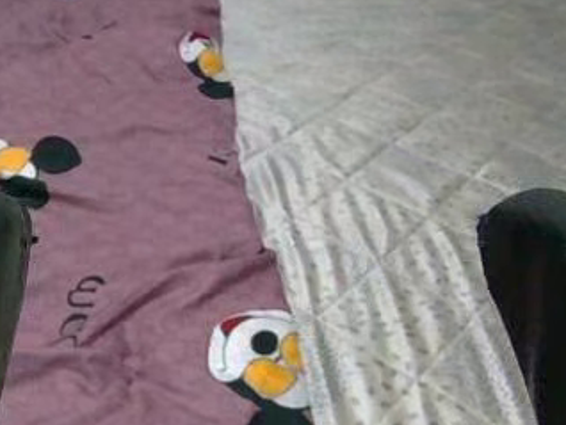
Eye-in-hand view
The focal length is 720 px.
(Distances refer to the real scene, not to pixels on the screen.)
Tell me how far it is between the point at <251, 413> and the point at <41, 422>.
142 millimeters.
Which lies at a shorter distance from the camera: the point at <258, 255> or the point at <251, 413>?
The point at <251, 413>.
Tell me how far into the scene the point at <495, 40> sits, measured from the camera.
1085 millimeters.
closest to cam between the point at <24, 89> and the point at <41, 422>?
The point at <41, 422>.
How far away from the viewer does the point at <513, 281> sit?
101 millimeters.
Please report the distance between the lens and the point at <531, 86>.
981 millimeters.
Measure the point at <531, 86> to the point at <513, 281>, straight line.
945 millimeters.
